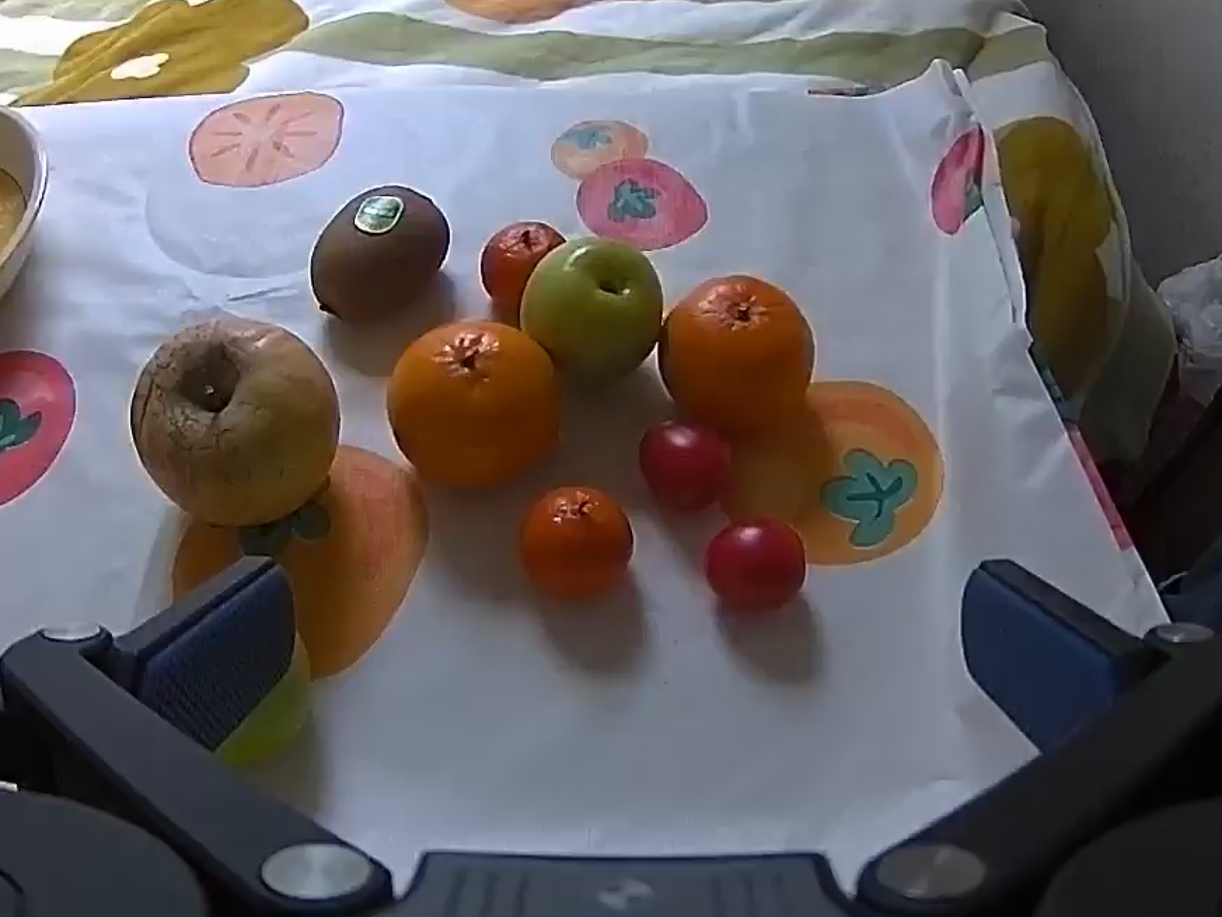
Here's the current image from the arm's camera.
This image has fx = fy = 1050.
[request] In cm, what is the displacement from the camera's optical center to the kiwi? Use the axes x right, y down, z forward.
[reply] (-9.2, -3.2, 40.3)
